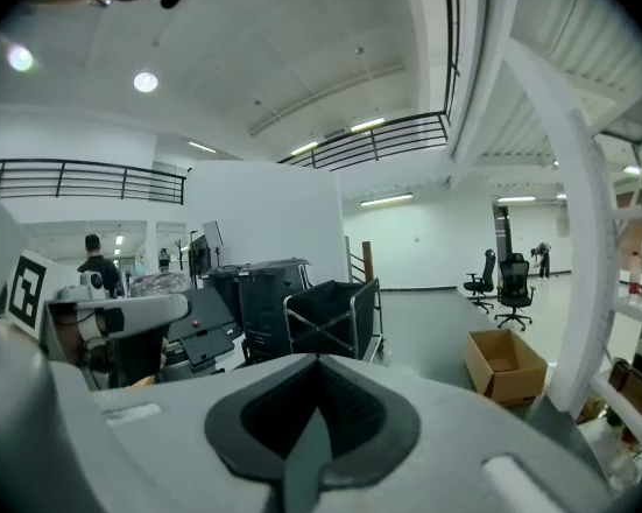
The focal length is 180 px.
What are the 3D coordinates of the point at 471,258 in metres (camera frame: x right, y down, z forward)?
(3.470, -0.007, 3.360)

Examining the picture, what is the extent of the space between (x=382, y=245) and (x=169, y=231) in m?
5.236

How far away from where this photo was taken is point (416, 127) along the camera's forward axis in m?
2.903

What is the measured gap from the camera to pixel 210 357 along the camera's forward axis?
0.724 meters

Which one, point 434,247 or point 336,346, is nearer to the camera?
point 336,346

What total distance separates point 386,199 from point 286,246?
2689 millimetres

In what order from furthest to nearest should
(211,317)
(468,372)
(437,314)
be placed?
(437,314) > (468,372) > (211,317)

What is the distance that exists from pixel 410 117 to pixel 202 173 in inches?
173.48

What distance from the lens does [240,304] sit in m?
1.469

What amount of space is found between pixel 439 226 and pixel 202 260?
4.953 metres

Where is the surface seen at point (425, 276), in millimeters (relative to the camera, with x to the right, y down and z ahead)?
(2535, 468, 3879)

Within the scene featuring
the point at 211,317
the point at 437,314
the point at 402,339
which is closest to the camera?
the point at 211,317

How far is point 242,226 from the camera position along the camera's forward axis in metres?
2.546

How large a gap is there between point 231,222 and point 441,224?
4391 mm

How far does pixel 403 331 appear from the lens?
2.023 metres

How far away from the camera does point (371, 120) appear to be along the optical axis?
5.147 metres

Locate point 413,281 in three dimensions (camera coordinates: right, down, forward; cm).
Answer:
(227.0, 59.7, 402.9)

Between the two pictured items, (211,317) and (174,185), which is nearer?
(211,317)

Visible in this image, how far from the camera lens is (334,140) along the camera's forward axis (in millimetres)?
3524

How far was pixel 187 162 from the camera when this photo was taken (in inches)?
180.45

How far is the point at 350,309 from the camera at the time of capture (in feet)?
3.189

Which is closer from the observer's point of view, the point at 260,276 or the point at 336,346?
the point at 336,346

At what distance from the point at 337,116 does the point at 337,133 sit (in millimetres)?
615
